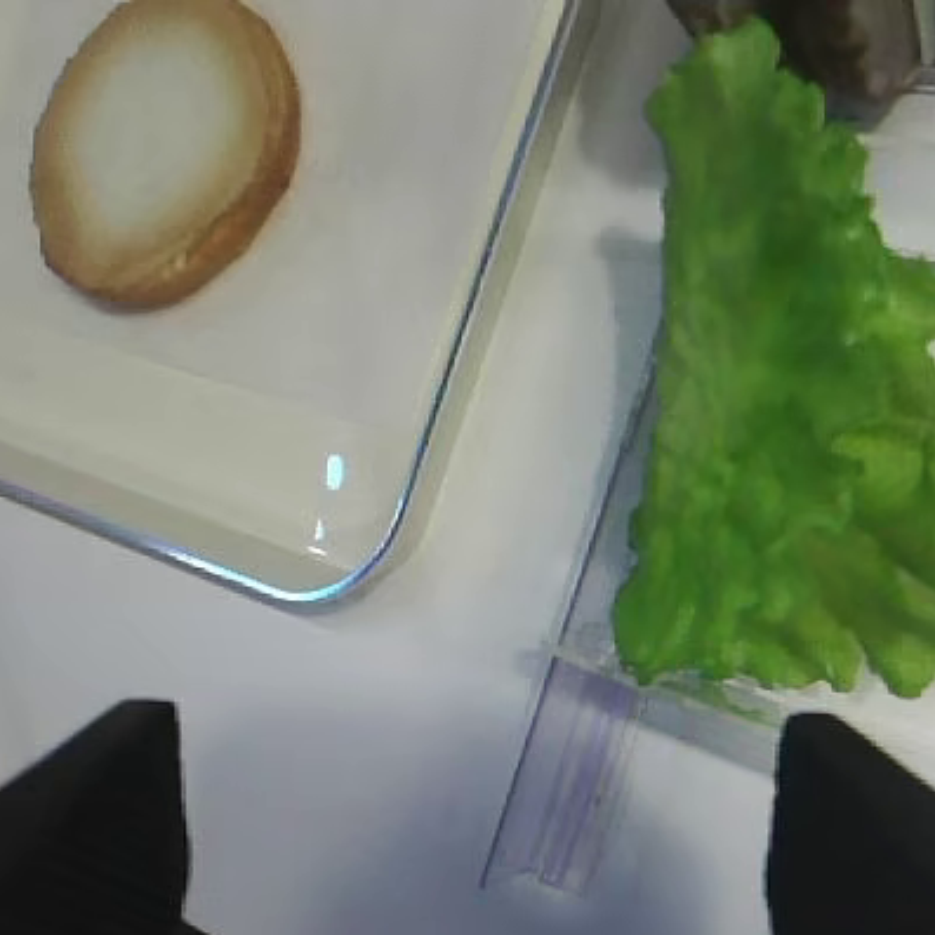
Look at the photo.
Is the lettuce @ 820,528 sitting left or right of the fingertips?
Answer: Right
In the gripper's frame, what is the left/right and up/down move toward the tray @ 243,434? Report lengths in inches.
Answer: 2.8 in left, 1.1 in down
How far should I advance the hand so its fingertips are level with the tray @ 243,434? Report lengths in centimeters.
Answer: Roughly 21.6 cm
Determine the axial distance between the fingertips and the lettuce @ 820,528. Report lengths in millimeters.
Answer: Roughly 63 mm
